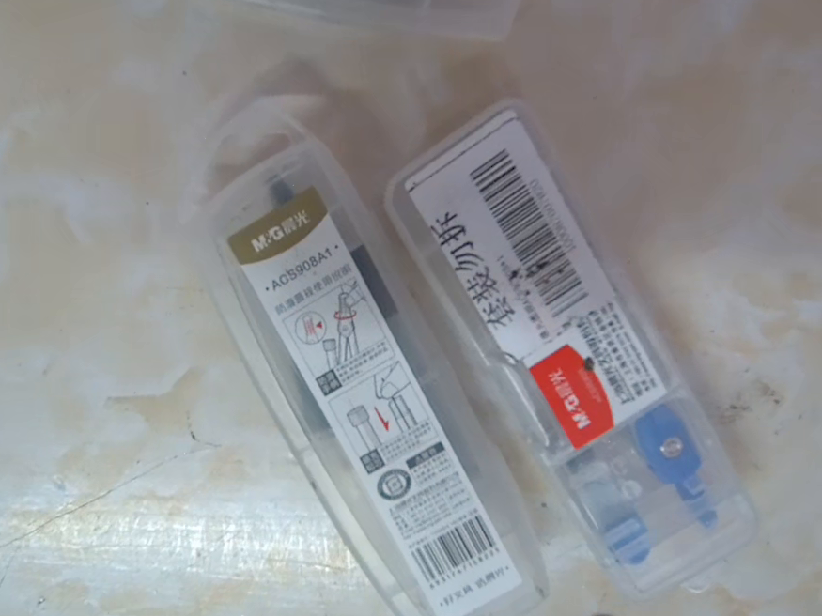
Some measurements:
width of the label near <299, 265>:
0.024 m
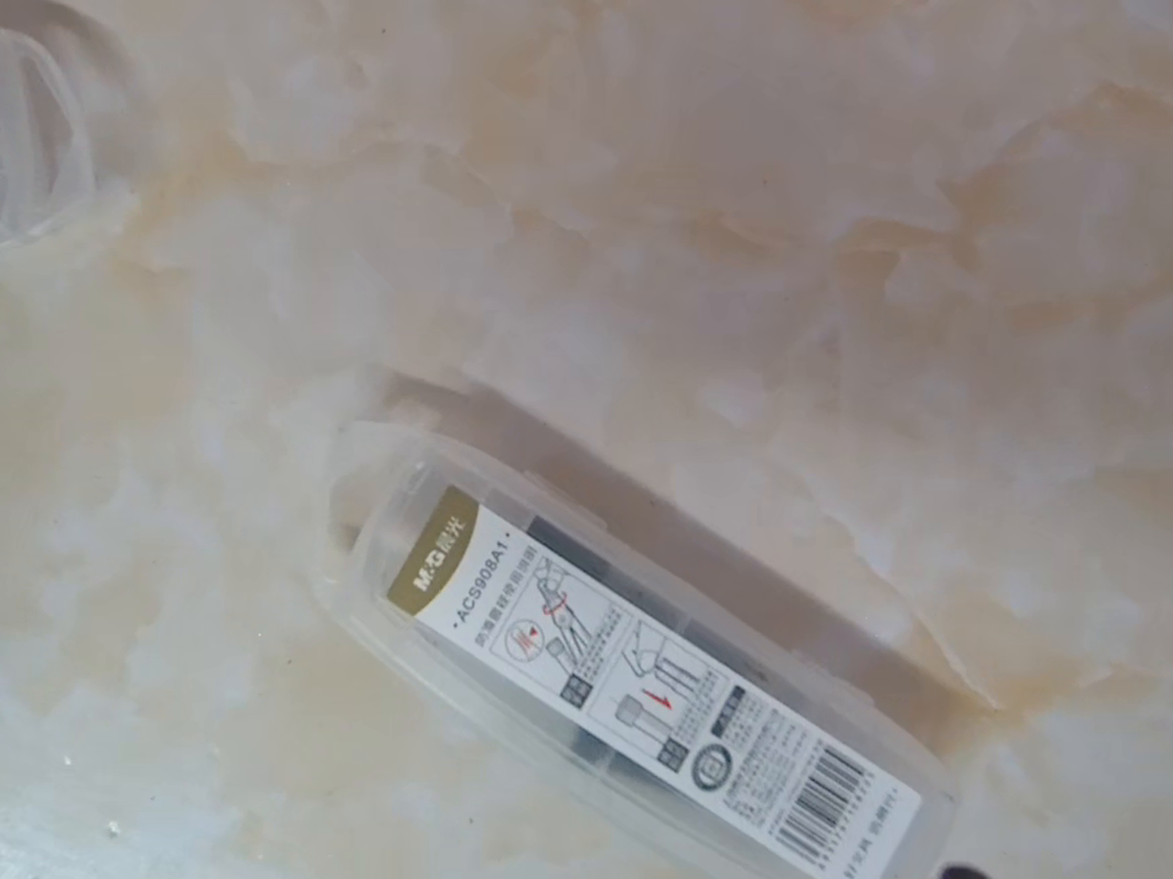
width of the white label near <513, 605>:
0.025 m
